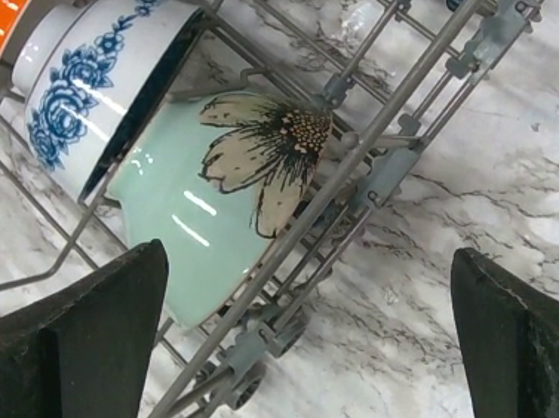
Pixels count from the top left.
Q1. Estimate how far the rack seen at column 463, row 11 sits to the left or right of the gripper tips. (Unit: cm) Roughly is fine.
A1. right by 4

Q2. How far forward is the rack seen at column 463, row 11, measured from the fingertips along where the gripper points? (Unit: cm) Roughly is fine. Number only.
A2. 6

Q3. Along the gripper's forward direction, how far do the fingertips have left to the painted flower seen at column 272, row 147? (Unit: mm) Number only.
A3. 78

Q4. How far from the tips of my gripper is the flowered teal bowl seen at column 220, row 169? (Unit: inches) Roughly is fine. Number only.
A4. 3

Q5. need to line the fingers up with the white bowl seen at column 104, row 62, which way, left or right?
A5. left

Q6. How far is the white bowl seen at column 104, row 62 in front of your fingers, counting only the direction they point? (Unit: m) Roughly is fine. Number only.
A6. 0.12

